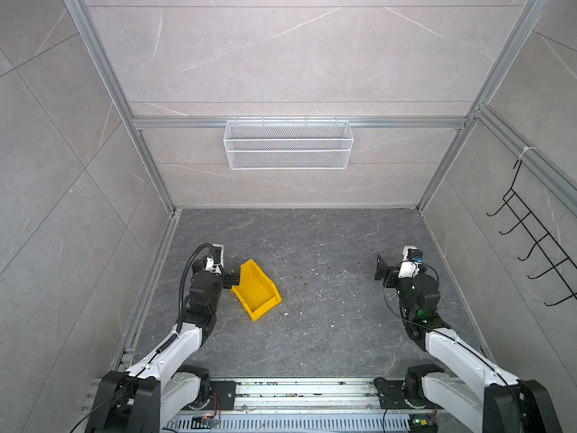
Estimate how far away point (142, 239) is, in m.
1.025
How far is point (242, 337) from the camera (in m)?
0.859
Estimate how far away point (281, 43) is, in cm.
76.3
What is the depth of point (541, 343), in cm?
69.2
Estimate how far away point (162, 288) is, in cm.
97.4
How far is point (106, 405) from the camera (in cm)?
41.0
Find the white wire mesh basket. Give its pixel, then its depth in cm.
(245, 148), 90.4 cm
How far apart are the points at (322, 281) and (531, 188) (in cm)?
68.3
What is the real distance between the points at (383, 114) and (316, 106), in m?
0.244
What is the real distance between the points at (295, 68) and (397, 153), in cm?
52.1
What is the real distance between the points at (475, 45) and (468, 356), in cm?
86.5
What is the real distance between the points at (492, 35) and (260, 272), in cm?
100.2
